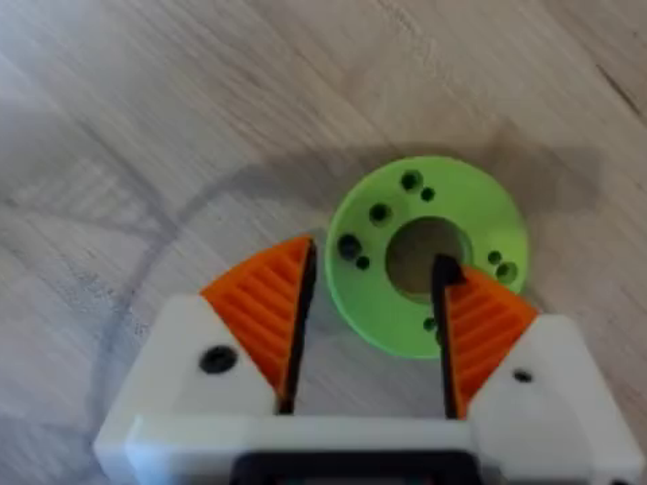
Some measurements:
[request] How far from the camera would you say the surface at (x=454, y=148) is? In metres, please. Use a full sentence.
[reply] Seen from the camera, the surface at (x=454, y=148) lies at a depth of 0.219 metres.
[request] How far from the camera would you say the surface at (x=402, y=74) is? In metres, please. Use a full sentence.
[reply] Seen from the camera, the surface at (x=402, y=74) lies at a depth of 0.216 metres.
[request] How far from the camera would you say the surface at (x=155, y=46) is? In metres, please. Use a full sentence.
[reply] Seen from the camera, the surface at (x=155, y=46) lies at a depth of 0.218 metres.
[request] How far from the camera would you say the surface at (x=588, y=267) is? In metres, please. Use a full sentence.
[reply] Seen from the camera, the surface at (x=588, y=267) lies at a depth of 0.223 metres.
